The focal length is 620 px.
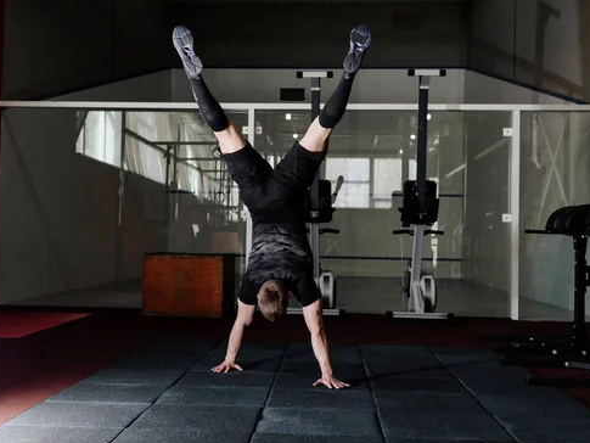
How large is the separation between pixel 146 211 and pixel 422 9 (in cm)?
505

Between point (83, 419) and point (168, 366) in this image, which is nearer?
point (83, 419)

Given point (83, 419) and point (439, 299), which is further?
point (439, 299)

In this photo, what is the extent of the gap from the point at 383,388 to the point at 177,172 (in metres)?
4.91

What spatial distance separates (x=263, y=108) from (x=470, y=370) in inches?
153

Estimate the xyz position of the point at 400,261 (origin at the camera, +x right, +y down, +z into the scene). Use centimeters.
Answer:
(130, 49, 769)

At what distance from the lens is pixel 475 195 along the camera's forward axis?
305 inches

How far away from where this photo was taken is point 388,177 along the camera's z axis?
7580 mm

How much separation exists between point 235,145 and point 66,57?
481 cm

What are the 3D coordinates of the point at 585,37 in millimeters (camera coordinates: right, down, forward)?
(3142, -1993, 6738)

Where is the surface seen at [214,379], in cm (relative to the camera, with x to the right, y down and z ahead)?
(-47, 92, 365)

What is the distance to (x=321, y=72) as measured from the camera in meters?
6.37

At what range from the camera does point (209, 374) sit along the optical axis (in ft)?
12.4

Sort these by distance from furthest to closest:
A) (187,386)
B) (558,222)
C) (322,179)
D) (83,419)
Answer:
(322,179), (558,222), (187,386), (83,419)

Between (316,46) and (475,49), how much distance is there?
2309mm

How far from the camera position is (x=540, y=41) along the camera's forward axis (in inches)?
305

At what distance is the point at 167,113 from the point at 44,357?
4.22 m

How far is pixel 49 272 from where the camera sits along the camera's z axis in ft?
25.0

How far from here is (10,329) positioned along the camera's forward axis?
5463mm

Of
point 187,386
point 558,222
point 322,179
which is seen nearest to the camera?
point 187,386

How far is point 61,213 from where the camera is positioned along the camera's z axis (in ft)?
25.5

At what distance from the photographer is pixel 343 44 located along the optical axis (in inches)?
365

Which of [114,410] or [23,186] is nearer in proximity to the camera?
[114,410]
